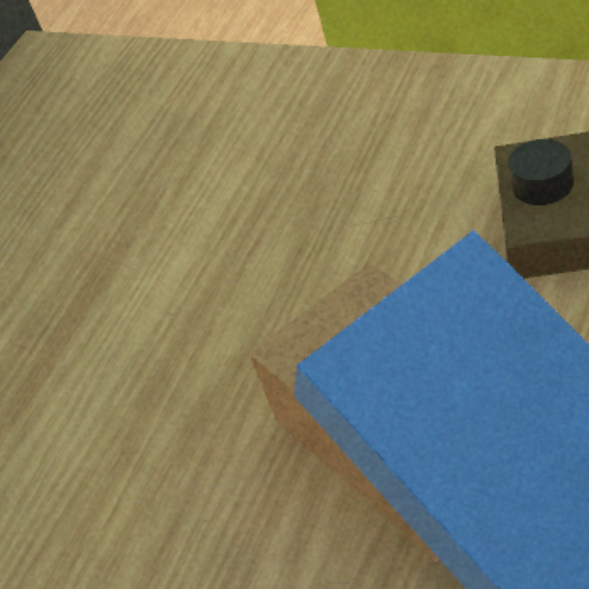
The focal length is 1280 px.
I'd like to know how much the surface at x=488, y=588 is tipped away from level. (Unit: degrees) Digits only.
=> 89
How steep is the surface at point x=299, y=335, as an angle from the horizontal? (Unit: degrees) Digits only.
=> 0
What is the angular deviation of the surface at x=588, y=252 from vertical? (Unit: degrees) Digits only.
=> 0
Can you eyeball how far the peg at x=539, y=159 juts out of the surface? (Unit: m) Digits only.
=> 0.013
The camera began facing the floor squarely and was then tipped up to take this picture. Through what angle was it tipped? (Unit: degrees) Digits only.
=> 46
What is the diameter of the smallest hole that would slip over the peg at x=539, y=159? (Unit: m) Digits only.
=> 0.024
